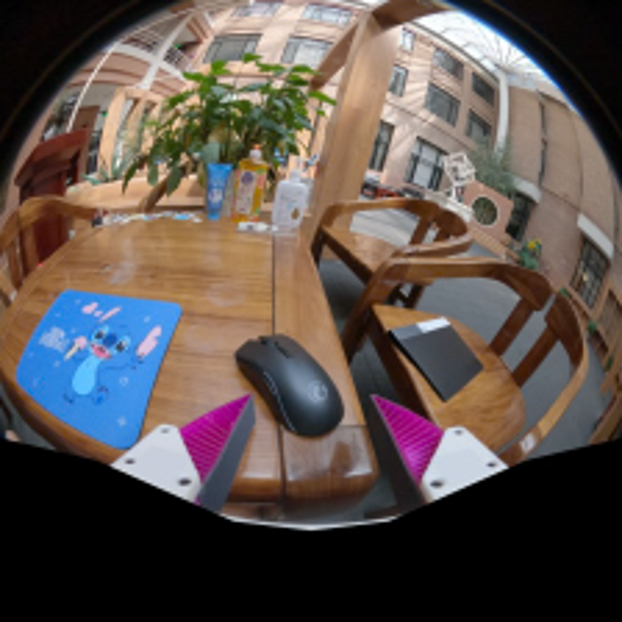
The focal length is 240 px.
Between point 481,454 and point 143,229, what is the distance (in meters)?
0.699

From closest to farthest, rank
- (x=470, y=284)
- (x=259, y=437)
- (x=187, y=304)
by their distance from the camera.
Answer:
(x=259, y=437), (x=187, y=304), (x=470, y=284)

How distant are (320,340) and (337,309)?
3.824ft

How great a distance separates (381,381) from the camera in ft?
3.440

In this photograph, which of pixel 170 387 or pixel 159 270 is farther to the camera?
pixel 159 270

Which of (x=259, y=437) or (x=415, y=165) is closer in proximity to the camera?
(x=259, y=437)

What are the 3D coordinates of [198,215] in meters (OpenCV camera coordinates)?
(-0.330, -0.278, 0.618)

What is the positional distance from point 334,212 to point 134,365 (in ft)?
4.170

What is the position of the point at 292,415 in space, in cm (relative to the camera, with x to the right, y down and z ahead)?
(-1.6, 8.9, 19.2)

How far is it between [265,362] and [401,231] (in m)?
4.117

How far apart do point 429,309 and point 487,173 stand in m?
7.000

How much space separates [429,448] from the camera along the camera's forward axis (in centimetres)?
8.6

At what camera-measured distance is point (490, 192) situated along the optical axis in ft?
16.683

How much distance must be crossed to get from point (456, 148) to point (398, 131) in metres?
2.250

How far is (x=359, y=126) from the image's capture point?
1.310 metres

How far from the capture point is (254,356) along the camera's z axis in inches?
8.72

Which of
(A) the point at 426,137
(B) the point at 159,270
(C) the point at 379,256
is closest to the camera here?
(B) the point at 159,270

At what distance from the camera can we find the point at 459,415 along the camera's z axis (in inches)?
17.27

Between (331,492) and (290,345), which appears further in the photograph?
(290,345)

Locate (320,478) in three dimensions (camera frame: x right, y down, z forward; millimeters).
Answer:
(8, 137, 162)

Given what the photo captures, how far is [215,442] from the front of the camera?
0.095 metres

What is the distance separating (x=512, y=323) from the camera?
0.675 metres

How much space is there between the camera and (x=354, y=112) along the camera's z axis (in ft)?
4.073
